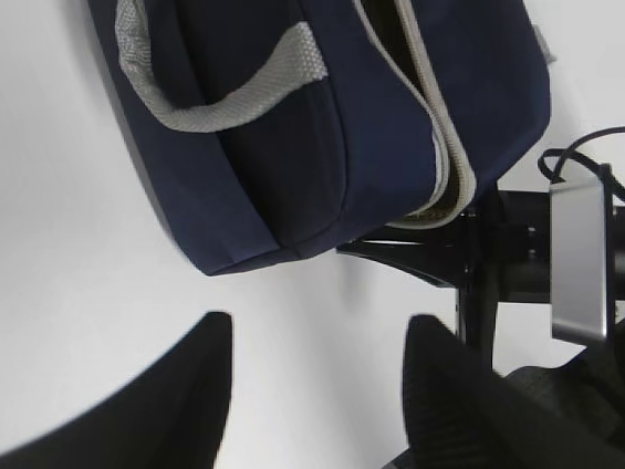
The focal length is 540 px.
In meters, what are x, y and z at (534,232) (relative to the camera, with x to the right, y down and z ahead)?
(0.102, -0.001, 0.252)

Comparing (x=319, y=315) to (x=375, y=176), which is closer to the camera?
(x=375, y=176)

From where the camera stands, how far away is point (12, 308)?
1.091 feet

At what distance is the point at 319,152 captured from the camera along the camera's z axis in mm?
203

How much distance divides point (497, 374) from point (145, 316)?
306 mm

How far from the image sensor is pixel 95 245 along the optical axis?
0.36 m

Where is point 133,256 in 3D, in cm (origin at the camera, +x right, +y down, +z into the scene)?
(-11.9, 1.4, 36.4)

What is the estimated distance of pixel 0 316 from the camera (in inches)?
12.98

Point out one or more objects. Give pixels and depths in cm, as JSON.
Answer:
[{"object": "bag", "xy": [291, 139], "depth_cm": 21.5}]

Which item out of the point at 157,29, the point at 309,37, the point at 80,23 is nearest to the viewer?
the point at 309,37

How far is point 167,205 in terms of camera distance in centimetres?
34.9

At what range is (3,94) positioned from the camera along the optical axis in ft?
1.13

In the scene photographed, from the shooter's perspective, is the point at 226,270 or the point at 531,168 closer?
the point at 226,270

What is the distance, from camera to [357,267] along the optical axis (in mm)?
432

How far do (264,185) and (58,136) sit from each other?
18.4cm

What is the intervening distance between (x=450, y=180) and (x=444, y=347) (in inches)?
5.26

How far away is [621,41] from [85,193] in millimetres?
567

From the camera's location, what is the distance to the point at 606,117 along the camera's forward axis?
1.848 feet
